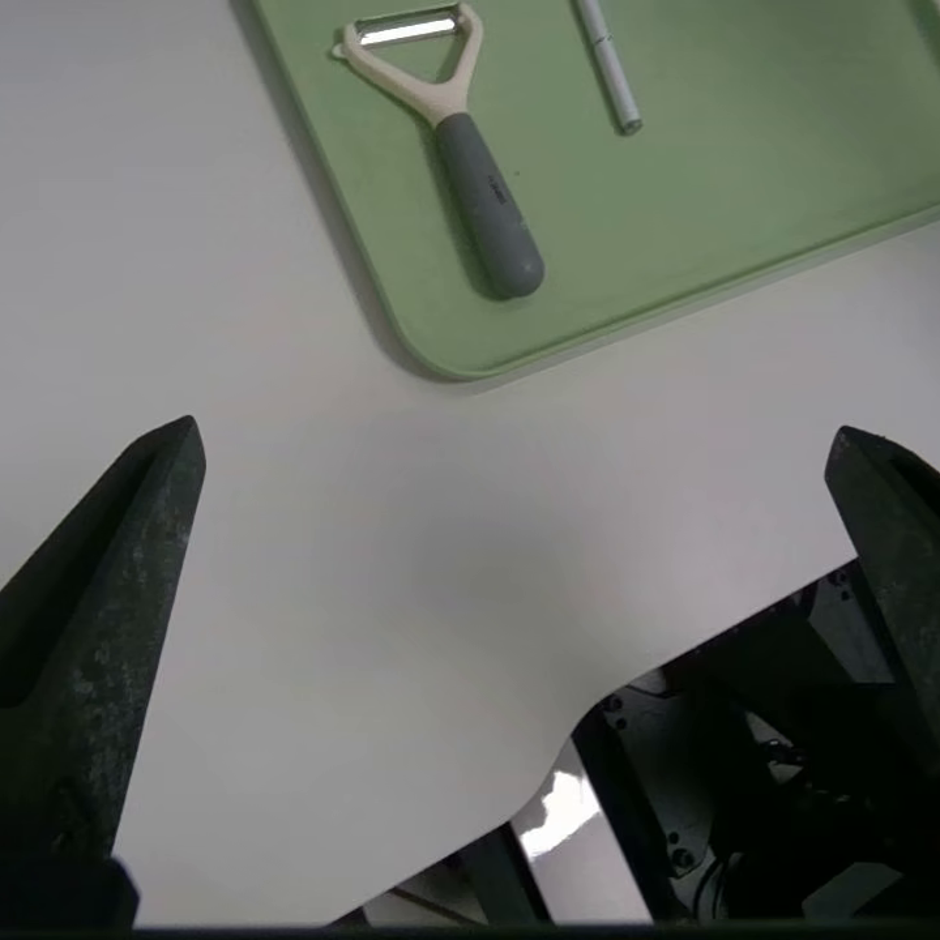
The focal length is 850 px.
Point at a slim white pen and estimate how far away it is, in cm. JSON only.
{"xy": [605, 50], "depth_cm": 40.7}
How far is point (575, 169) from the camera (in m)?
0.40
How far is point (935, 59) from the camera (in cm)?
48.2
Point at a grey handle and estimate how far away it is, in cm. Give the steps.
Position in the image: (512, 259)
Endpoints: (450, 116), (526, 294)
Apparent size = √((526 - 450)² + (294 - 116)²) = 194 px
Real size ≈ 8.6 cm
Distance = focal length × real size / apparent size = 850 × 8.6 / 194 = 37.7 cm
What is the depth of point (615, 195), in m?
0.40
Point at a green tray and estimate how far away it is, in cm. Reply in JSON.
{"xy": [814, 145], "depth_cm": 44.2}
